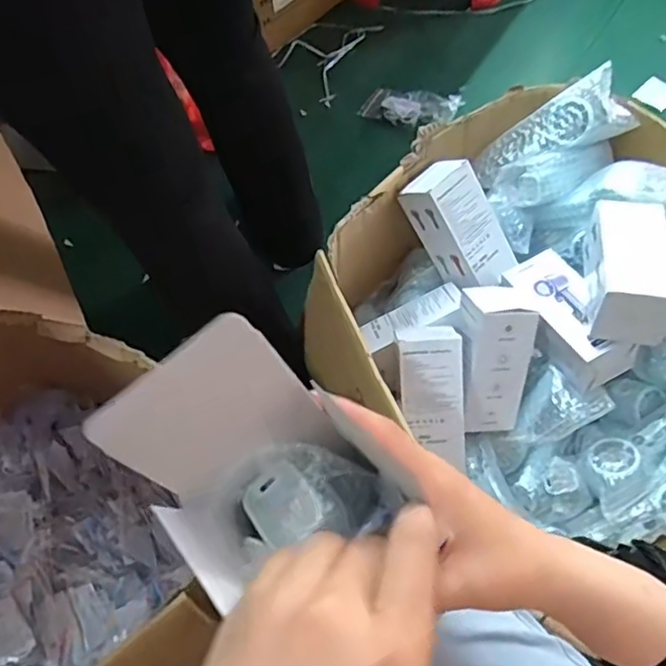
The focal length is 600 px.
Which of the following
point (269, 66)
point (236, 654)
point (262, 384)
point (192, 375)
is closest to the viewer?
point (236, 654)

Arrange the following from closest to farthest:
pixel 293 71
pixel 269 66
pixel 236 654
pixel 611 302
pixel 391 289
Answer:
pixel 236 654 < pixel 611 302 < pixel 269 66 < pixel 391 289 < pixel 293 71

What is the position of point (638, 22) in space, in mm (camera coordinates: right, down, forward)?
(709, -720, 1379)

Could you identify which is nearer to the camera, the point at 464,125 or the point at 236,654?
the point at 236,654

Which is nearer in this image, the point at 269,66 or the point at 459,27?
the point at 269,66

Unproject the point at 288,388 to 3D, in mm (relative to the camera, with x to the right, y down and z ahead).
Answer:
(-19, 23, 249)

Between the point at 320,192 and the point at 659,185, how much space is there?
65.2 centimetres

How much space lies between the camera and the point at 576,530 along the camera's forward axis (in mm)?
728

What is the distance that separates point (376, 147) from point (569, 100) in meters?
0.523

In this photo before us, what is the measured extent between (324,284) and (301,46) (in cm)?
83.7

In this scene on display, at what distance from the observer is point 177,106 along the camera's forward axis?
527 mm

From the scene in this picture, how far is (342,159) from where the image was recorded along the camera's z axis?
1212 mm

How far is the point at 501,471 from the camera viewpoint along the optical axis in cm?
75.4

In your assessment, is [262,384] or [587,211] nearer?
[262,384]

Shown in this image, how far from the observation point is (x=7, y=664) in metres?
0.629

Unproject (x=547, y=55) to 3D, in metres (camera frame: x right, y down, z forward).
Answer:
(0.502, -0.649, 1.391)

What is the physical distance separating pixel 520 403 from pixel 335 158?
0.689 m

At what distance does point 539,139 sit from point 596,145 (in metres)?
0.074

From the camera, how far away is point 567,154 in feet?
2.451

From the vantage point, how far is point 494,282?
2.510 feet

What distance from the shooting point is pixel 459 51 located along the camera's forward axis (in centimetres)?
131.5

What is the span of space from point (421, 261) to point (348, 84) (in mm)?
621

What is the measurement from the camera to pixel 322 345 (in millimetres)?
724
